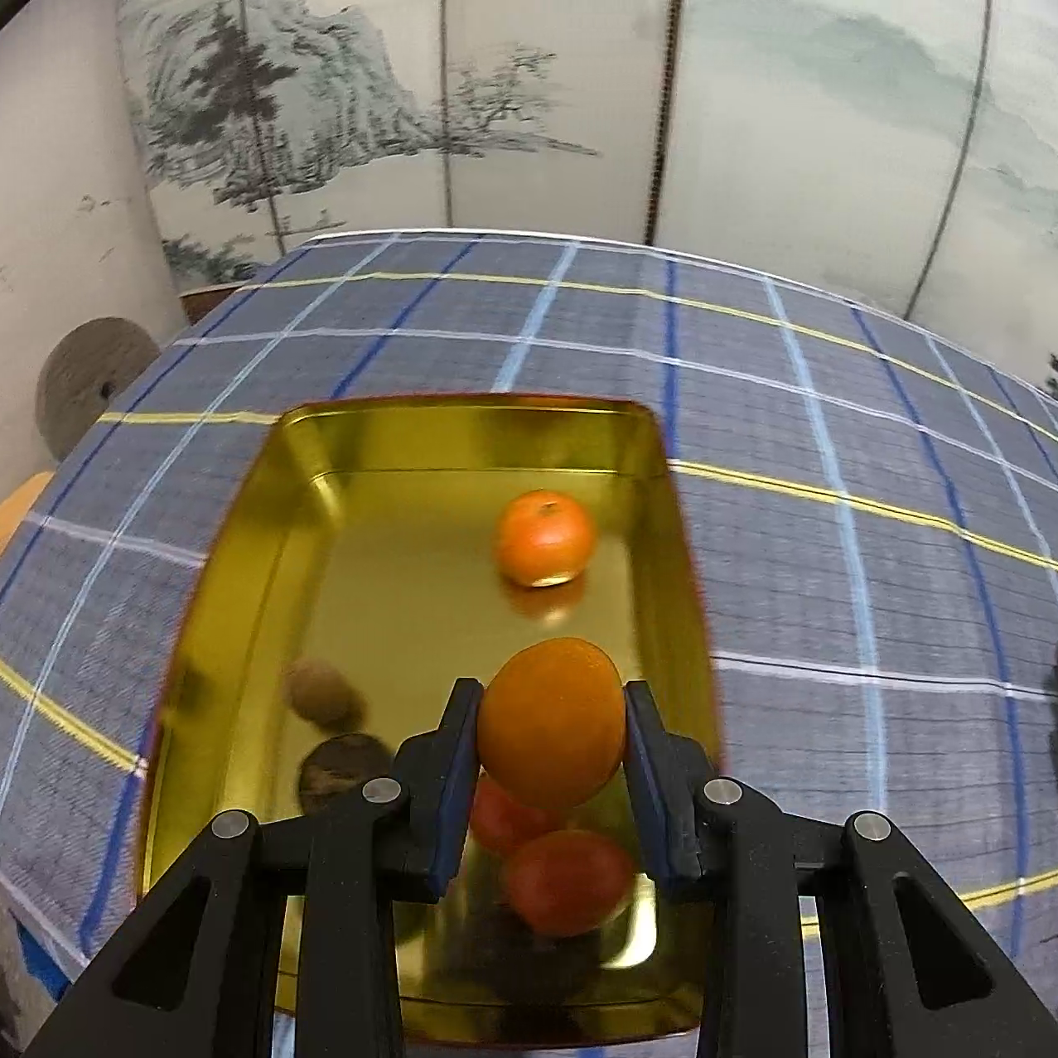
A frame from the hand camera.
[request] With one ping from a sonar on the camera, would it pick up the echo off the small tangerine at (545,537) before the one off the round orange citrus fruit at (552,723)?
[reply] No.
[request] Measuring in pixels up from the bottom edge of the photo, is the small tangerine at (545,537) at a greater height than the round orange citrus fruit at (552,723)?
[reply] Yes.
[request] If they were matching objects, which would take up fewer pixels in this wrist-camera shot, the round orange citrus fruit at (552,723) or the small tangerine at (545,537)?
[reply] The small tangerine.
